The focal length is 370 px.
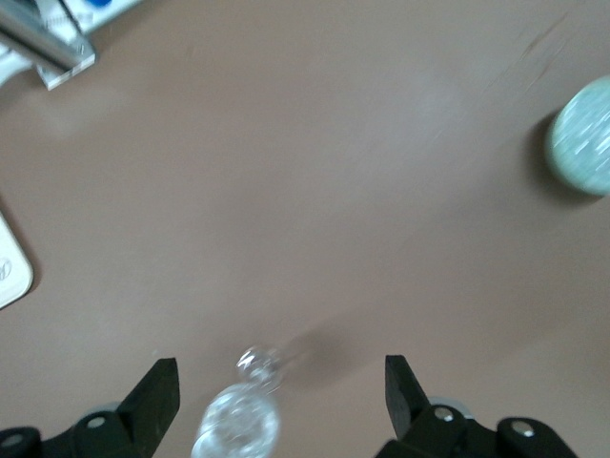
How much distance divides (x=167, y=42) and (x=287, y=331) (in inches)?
17.37

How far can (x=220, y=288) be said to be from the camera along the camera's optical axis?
0.52 metres

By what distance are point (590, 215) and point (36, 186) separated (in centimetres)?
78.1

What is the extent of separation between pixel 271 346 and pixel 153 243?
0.22 m

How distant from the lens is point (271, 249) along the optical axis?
1.699 ft

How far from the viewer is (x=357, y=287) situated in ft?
1.69

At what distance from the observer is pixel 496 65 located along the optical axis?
1.650 ft

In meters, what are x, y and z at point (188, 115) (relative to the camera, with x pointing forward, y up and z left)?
(0.517, 0.161, 0.167)

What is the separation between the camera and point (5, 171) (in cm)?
52.7

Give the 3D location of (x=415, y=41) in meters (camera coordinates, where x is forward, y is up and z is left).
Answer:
(0.506, 0.261, -0.149)

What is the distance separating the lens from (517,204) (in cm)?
50.5

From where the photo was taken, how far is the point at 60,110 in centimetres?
52.3

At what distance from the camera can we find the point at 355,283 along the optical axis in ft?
1.69

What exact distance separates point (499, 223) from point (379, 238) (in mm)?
167

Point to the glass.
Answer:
(239, 420)
